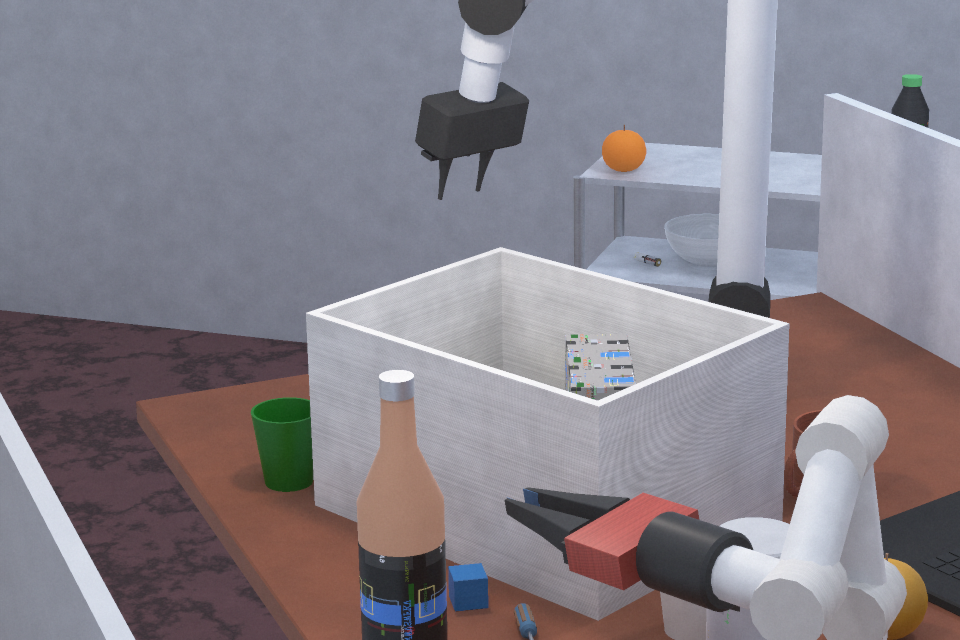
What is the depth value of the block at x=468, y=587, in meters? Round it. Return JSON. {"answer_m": 2.0}
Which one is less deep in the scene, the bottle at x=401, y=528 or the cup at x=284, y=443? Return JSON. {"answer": "bottle"}
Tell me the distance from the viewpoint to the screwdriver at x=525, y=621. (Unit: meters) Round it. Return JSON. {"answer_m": 1.9}
